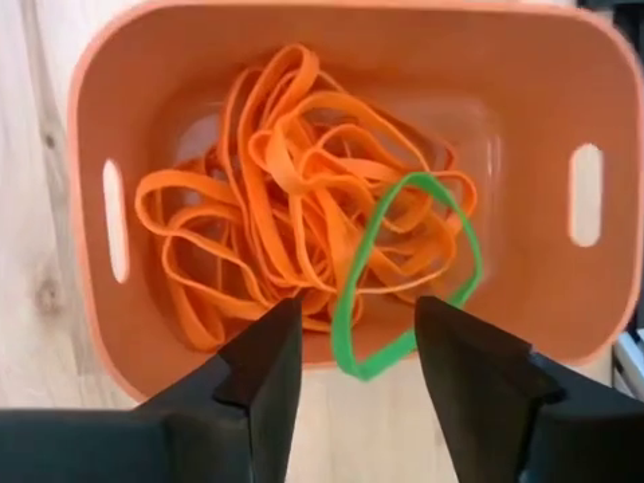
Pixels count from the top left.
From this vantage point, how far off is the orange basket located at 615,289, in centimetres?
Maybe 13.3 cm.
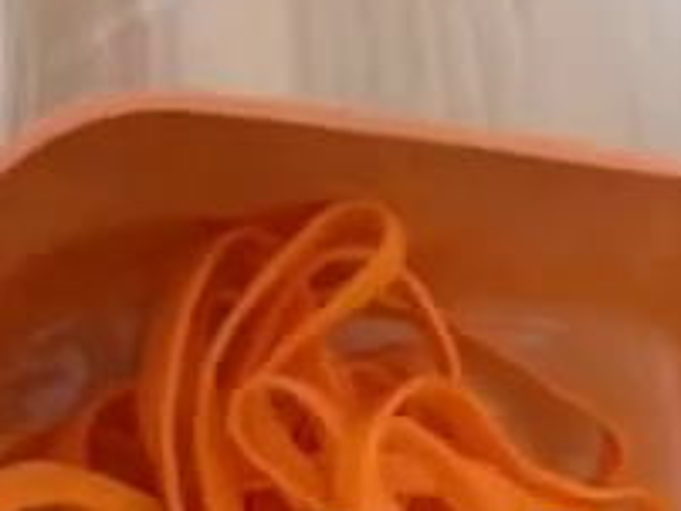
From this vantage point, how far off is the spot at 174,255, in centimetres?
Maybe 14.9 cm.
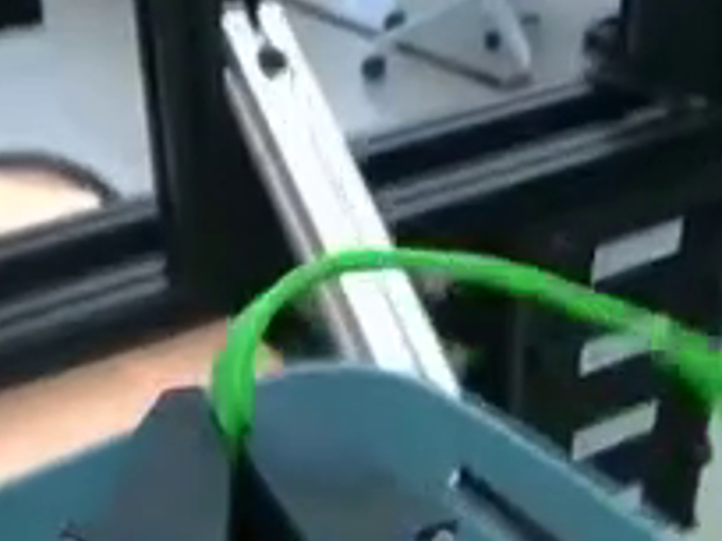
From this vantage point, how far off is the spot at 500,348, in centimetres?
Maybe 46.3 cm.
